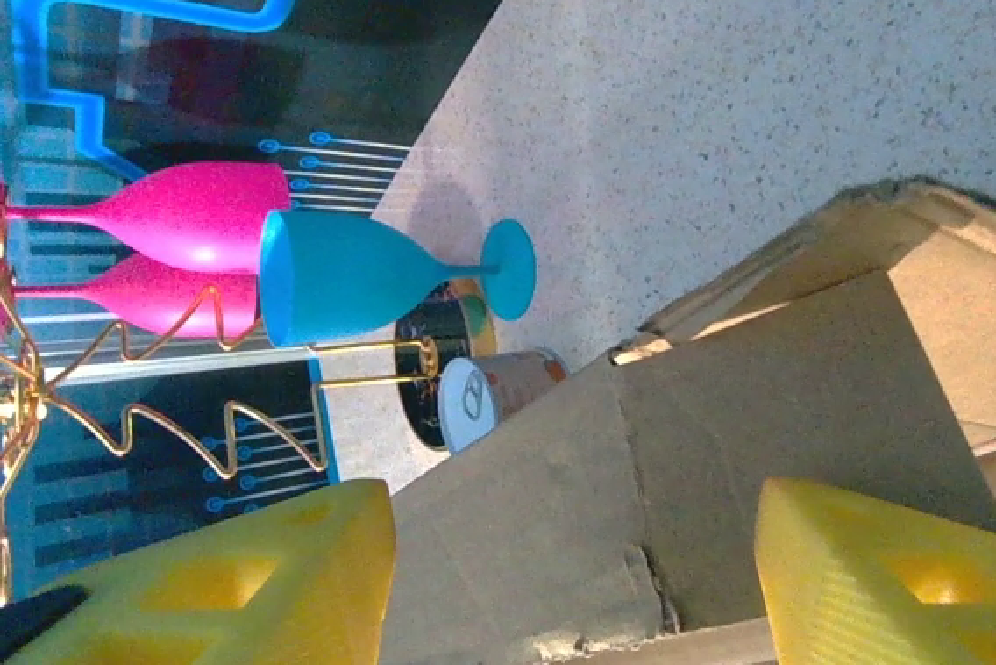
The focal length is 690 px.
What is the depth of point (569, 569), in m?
0.12
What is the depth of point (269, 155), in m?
0.60
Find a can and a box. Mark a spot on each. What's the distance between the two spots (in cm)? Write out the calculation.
Can: at (484, 390), depth ≈ 42.0 cm
Box: at (618, 562), depth ≈ 10.6 cm
Offset in the image plane ≈ 6.6 cm
Depth offset = 42.0 − 10.6 = 31.4 cm
Straight-line distance = √(offset in the image plane² + depth offset²) = √(6.6² + 31.4²) = 32.1 cm
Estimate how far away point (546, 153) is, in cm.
47.0
